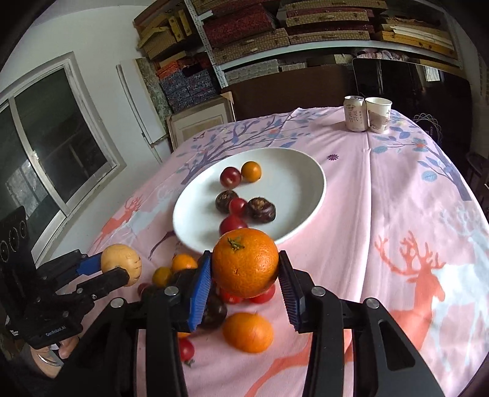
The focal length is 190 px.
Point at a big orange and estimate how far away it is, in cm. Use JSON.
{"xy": [245, 255], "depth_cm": 10.3}
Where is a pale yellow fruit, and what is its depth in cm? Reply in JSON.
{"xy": [118, 255], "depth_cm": 13.8}
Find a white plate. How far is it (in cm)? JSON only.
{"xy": [292, 181], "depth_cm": 31.8}
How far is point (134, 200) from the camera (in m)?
0.488
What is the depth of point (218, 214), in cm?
31.9
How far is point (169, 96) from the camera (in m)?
1.411
